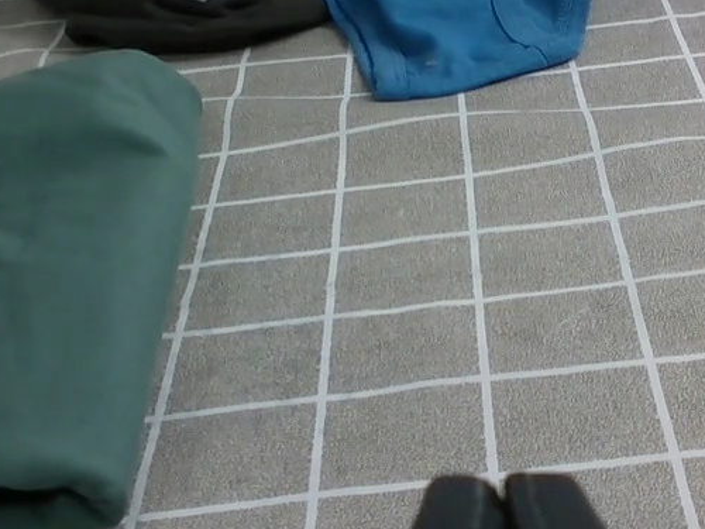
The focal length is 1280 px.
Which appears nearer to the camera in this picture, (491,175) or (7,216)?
(7,216)

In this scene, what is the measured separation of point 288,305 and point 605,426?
0.394 ft

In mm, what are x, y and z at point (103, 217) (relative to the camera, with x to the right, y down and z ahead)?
(-79, -15, 414)

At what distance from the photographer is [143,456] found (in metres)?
0.373

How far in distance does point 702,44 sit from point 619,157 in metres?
0.099

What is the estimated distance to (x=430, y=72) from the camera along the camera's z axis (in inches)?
21.43

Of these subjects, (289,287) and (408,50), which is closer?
(289,287)

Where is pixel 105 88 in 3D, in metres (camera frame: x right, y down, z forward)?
(-0.087, -0.062, 0.459)

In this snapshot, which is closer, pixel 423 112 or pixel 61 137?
pixel 61 137

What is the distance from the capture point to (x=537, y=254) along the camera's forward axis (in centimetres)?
42.7

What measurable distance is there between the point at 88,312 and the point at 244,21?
0.243m

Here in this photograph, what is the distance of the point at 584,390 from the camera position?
0.366 meters

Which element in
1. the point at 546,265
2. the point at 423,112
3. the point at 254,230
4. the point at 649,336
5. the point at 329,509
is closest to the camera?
the point at 329,509

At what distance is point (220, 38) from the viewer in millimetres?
589

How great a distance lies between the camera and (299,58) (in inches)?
22.66

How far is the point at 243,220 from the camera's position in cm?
47.1

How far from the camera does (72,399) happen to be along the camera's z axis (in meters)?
0.348

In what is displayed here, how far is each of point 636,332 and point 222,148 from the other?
0.204 metres

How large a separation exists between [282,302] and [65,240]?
0.234ft

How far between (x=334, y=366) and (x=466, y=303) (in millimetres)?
49

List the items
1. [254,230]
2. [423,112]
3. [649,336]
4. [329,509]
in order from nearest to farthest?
[329,509]
[649,336]
[254,230]
[423,112]

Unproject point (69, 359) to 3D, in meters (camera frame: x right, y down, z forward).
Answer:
(-0.077, 0.026, 0.360)

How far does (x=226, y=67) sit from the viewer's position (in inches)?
22.89
